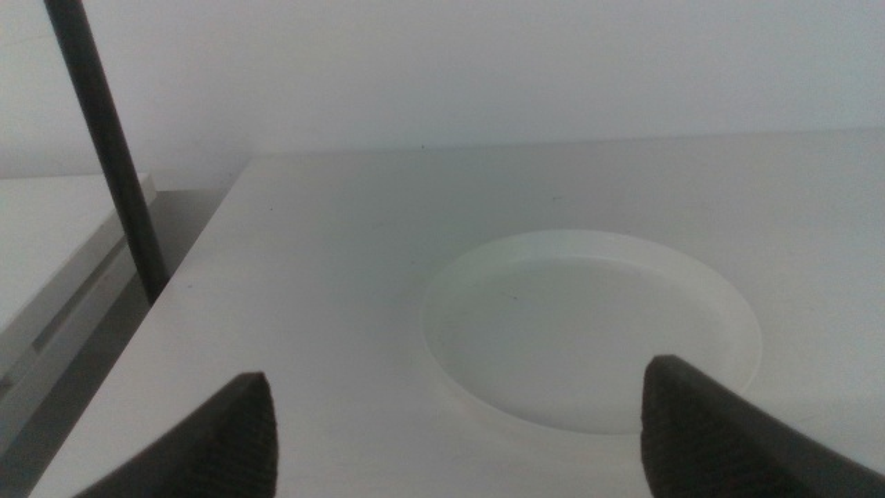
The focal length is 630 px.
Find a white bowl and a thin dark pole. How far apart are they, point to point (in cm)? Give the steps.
White bowl: at (588, 325), depth: about 37.9 cm
Thin dark pole: at (103, 139), depth: about 38.7 cm
Offset in the image plane: about 31.8 cm
Depth offset = 38.7 - 37.9 = 0.8 cm
Distance = sqrt(offset in the image plane^2 + depth offset^2) = sqrt(31.8^2 + 0.8^2) = 31.8 cm
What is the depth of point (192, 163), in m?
0.65
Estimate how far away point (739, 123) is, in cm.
61.2
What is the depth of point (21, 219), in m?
0.54
